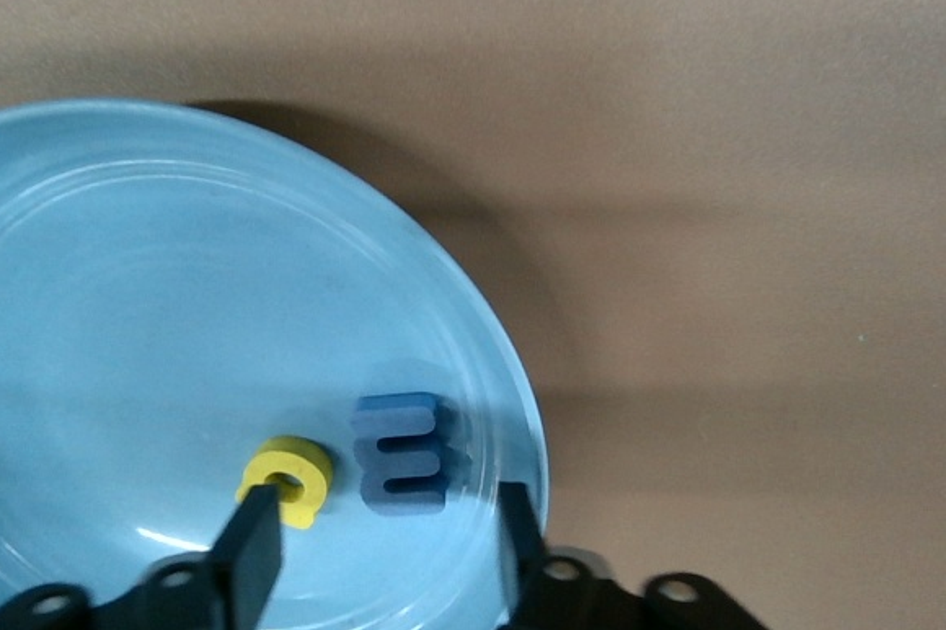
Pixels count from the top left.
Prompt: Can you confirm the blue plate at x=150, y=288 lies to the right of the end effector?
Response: no

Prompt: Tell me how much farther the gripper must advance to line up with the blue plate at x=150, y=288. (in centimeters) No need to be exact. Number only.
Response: 1

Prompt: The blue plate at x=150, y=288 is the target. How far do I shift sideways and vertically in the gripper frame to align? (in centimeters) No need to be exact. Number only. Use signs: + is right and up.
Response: [-6, 6]

